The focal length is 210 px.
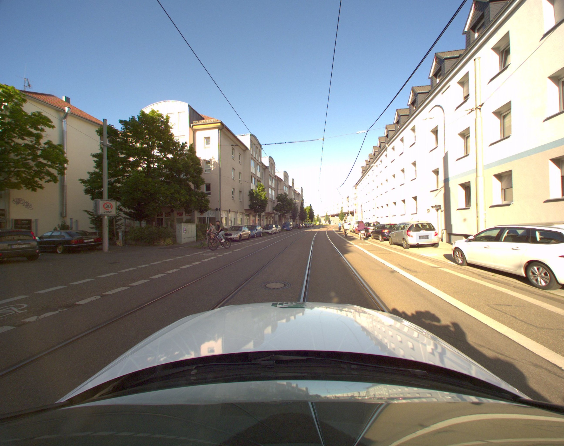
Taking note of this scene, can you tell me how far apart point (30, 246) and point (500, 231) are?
58.7ft

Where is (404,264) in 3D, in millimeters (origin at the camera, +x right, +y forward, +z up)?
(4265, 7603, -1536)

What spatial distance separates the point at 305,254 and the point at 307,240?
8.53 m

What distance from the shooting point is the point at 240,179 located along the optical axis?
3122 centimetres

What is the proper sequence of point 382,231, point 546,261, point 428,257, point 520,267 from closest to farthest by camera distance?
point 546,261, point 520,267, point 428,257, point 382,231

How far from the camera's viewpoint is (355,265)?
7.46 meters

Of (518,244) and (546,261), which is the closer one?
(546,261)

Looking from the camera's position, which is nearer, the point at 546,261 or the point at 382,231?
the point at 546,261

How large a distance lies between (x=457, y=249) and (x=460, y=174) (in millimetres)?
7747

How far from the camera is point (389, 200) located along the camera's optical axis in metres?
25.2

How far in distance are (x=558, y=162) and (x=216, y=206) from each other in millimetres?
24528

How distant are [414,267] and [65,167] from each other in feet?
103

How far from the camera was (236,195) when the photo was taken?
29084 millimetres

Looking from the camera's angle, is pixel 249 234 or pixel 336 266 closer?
pixel 336 266

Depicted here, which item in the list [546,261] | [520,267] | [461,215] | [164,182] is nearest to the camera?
[546,261]

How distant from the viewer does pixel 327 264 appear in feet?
25.5

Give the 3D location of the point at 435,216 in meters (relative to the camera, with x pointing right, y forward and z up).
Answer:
(11.43, 16.13, 0.40)

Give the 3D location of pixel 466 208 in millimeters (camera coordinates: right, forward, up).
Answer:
(10571, 12343, 754)

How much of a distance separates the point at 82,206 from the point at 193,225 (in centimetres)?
1812

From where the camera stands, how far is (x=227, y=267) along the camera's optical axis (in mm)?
7561

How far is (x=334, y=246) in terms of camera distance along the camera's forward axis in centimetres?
1357

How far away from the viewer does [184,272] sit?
267 inches

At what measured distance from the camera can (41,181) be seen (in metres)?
22.0
